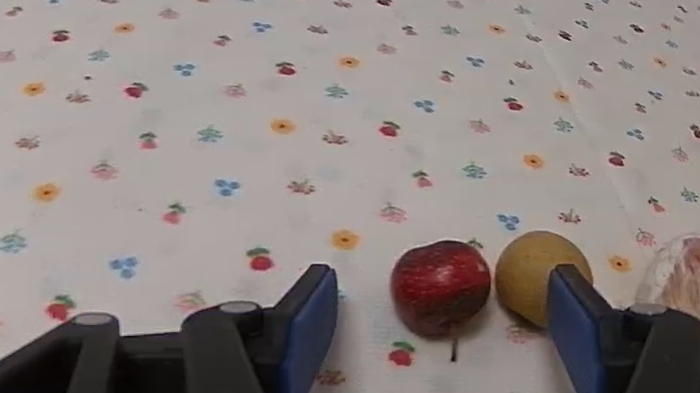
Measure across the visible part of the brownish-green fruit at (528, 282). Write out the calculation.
Physical span ≈ 2.5 cm
Edges: (504, 307), (569, 241)
Apparent span = √((569 - 504)² + (307 - 241)²) = 93 px
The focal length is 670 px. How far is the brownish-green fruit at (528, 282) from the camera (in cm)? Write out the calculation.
Distance from the camera = focal length × physical span / apparent span = 670 × 2.5 / 93 = 18.0 cm
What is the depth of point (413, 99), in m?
0.243
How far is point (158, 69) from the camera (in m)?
0.216
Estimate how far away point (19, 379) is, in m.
0.075
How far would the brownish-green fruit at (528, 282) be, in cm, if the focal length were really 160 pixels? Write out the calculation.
Distance from the camera = focal length × physical span / apparent span = 160 × 2.5 / 93 = 4.3 cm
